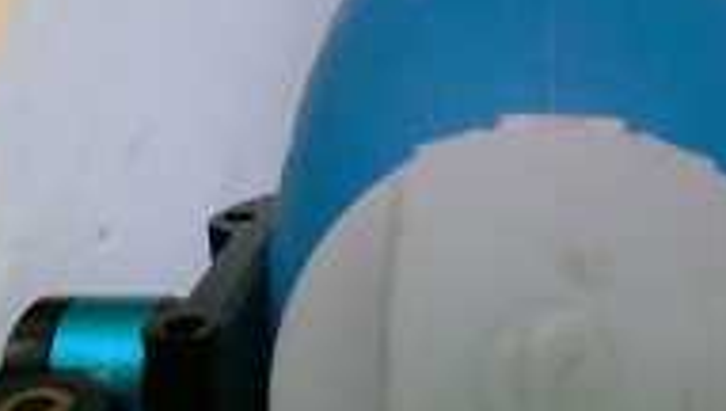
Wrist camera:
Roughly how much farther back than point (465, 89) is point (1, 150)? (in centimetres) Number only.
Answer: 37.7
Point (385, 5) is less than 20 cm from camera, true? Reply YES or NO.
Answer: YES
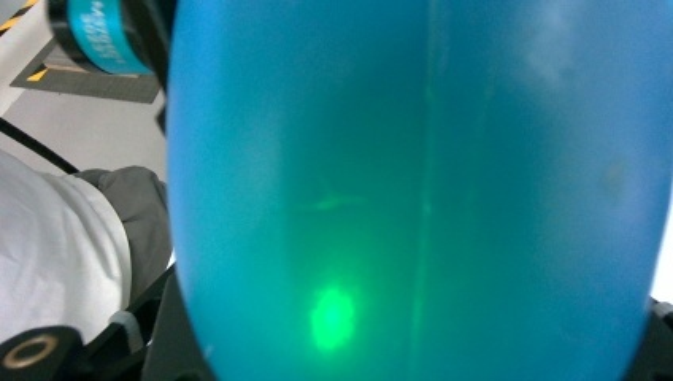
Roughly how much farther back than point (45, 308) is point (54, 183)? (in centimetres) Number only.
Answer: 6.3
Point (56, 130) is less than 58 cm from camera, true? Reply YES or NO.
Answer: NO
